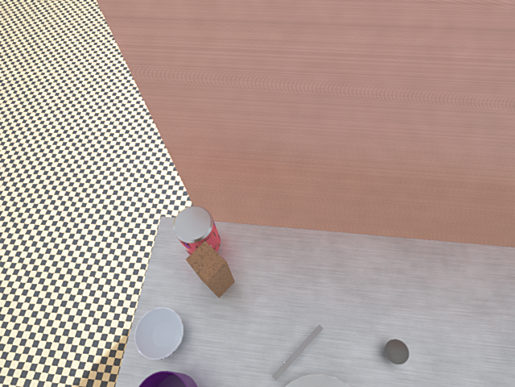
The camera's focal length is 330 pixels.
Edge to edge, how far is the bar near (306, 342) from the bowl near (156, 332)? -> 168 millimeters
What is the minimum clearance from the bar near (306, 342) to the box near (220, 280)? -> 165 millimeters
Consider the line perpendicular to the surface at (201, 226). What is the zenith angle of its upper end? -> 0 degrees
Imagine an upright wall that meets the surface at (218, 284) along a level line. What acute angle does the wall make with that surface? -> 0 degrees
